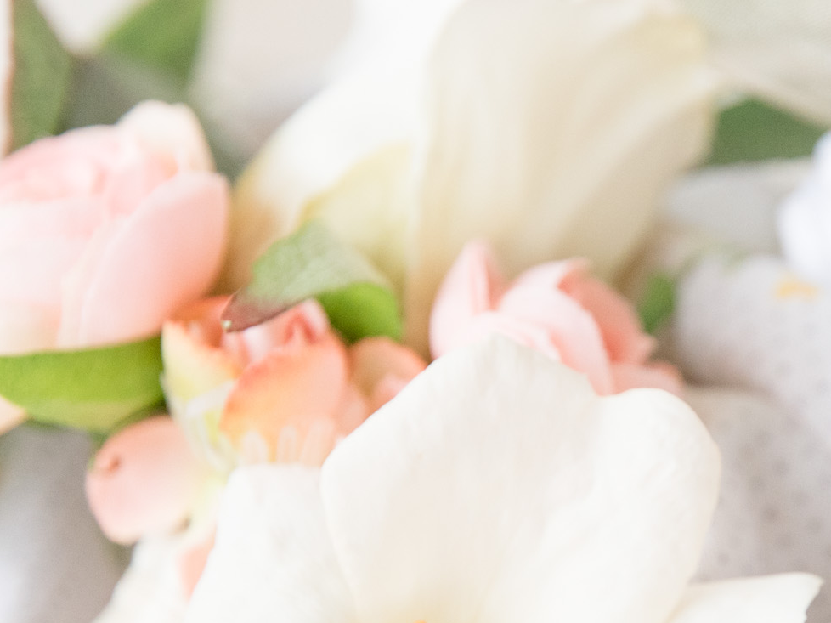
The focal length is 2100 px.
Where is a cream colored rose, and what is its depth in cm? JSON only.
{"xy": [481, 119], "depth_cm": 16.1}
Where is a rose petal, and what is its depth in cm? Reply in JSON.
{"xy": [524, 513], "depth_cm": 13.7}
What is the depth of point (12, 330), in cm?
14.7
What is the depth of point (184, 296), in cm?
15.5
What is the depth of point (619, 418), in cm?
13.7
